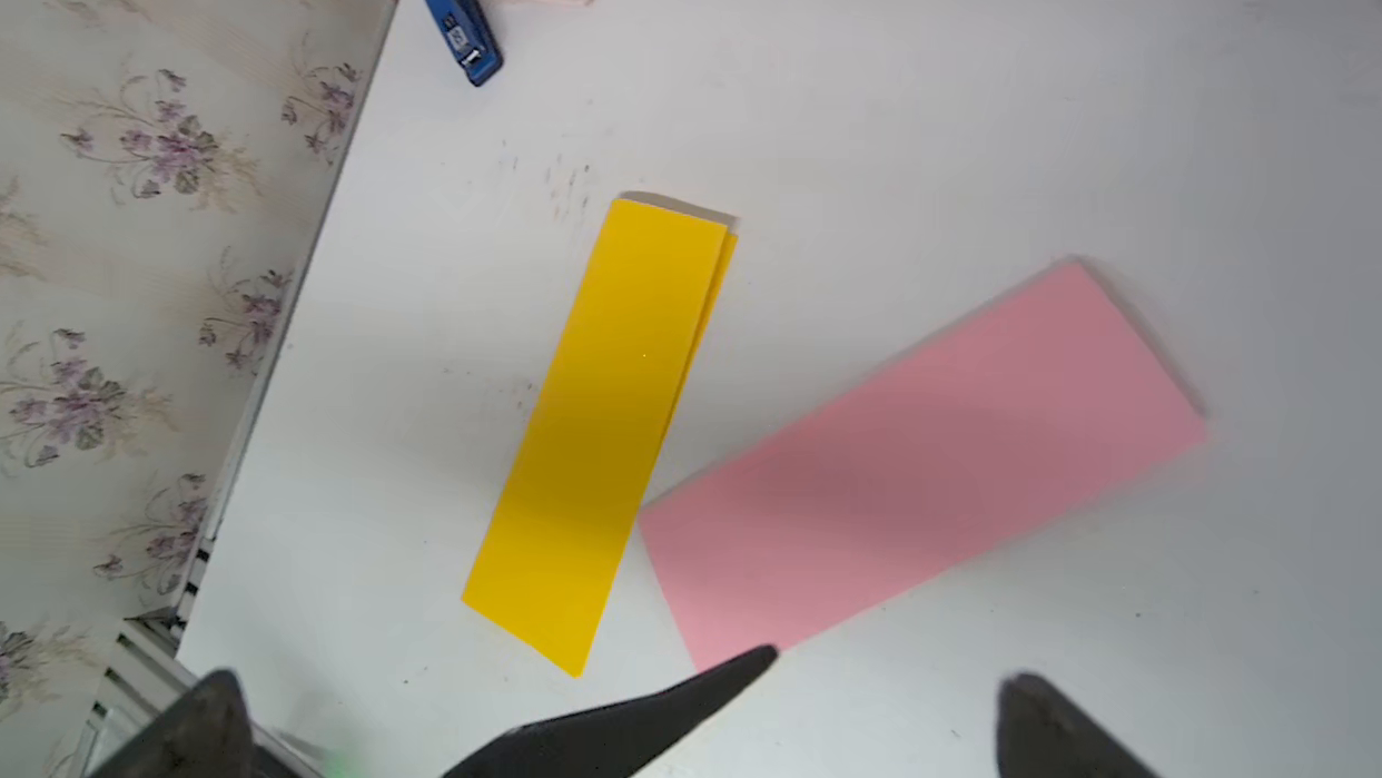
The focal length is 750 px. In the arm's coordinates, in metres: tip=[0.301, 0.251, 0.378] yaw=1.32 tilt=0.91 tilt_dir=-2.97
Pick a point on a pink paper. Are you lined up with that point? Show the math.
Pink paper: pixel (1027, 410)
Going straight down, the gripper lands at: (933, 609)
Gap right in the image ≈ 0.060 m
Gap up in the image ≈ 0.096 m
Image right, in the arm's axes = (cos(yaw), sin(yaw)) = (cos(1.32), sin(1.32)) = (0.248, 0.969)
Image up, in the arm's axes = (-sin(yaw), cos(yaw)) = (-0.969, 0.248)
Move = gap right · image right + gap up · image up = 0.060 · (0.248, 0.969) + 0.096 · (-0.969, 0.248) = (-0.078, 0.082) m
Target = tip + move = (0.301, 0.251) + (-0.078, 0.082) = (0.223, 0.333) m
Length of the move = √((-0.078)² + 0.082²) = 0.113 m
Lined up (within 0.02 m)? 0.113 ≥ 0.02, so no
